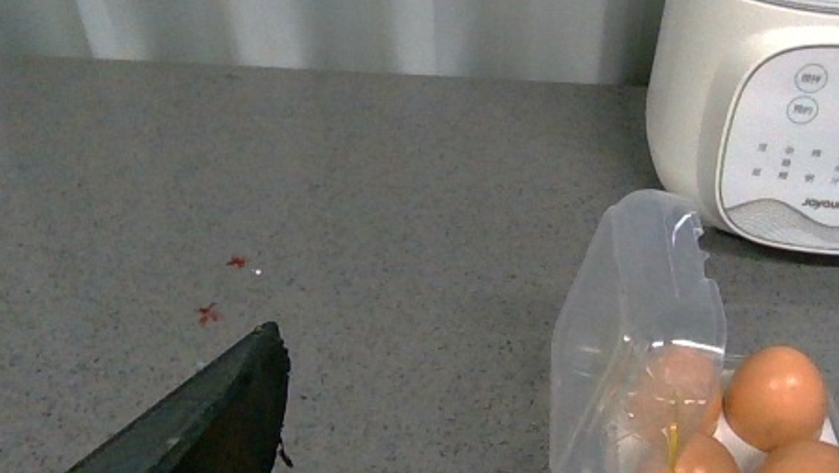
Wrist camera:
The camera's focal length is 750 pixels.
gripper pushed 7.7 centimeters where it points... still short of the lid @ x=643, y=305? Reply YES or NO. YES.
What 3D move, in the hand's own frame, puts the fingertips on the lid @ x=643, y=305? Move the gripper 3.0 centimeters to the right, 8.3 centimeters down and 11.5 centimeters forward.
